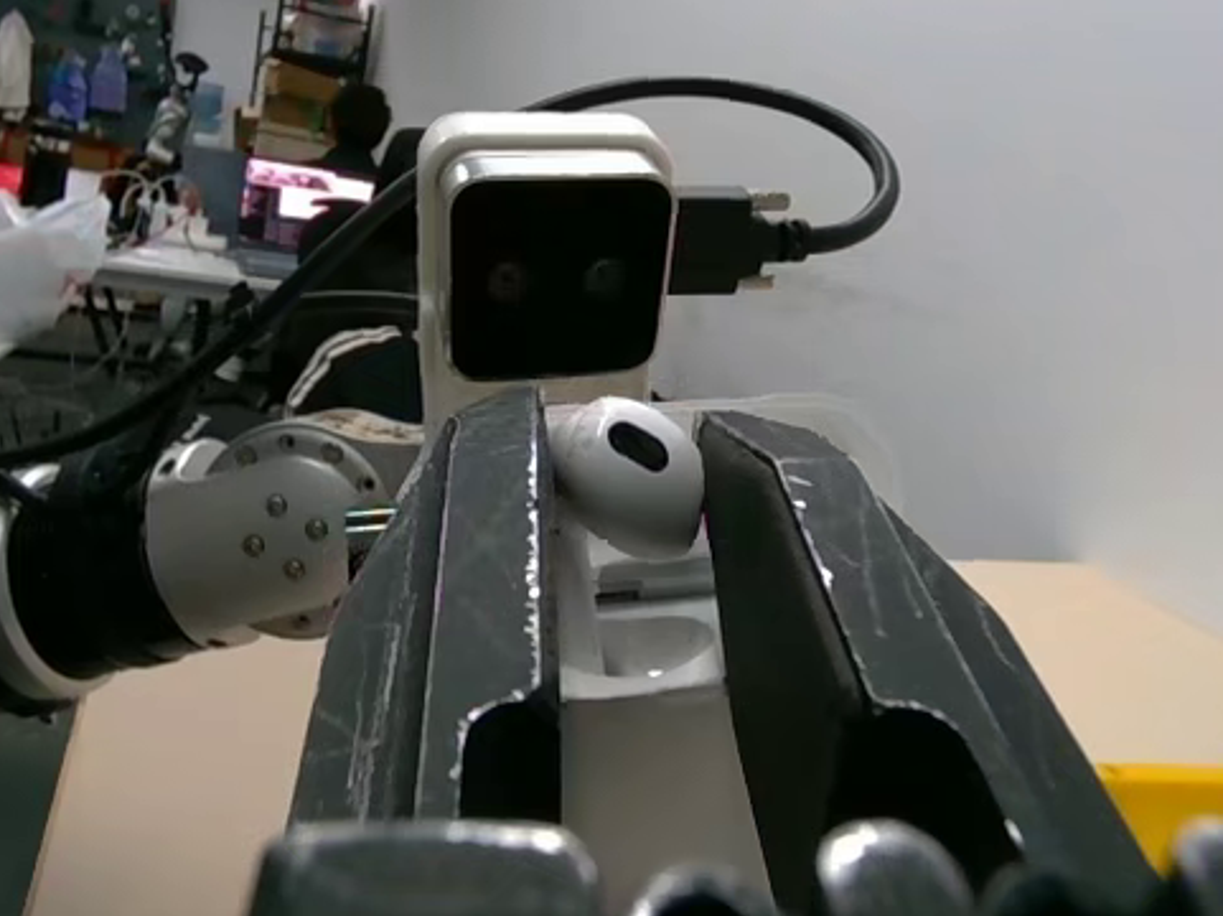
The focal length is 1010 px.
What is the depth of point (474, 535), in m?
0.070
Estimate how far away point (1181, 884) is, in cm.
4.5
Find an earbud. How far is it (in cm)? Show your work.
Position in the image: (626, 464)
Edges: (626, 400), (626, 553)
Size in pixels = 553 − 400 = 153 px
True size ≈ 1.5 cm
Depth = focal length × true size / size in pixels = 1010 × 1.5 / 153 = 9.9 cm
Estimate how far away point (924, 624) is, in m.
0.064
